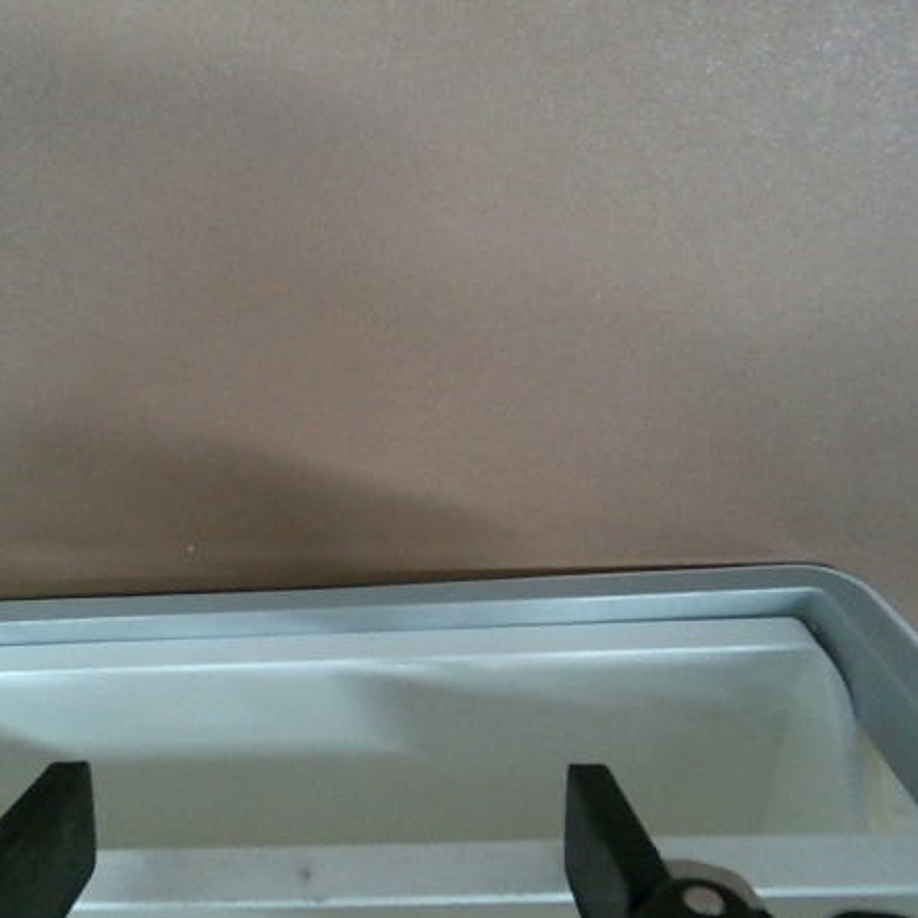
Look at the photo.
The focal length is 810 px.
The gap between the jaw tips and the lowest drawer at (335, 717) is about 2 inches.
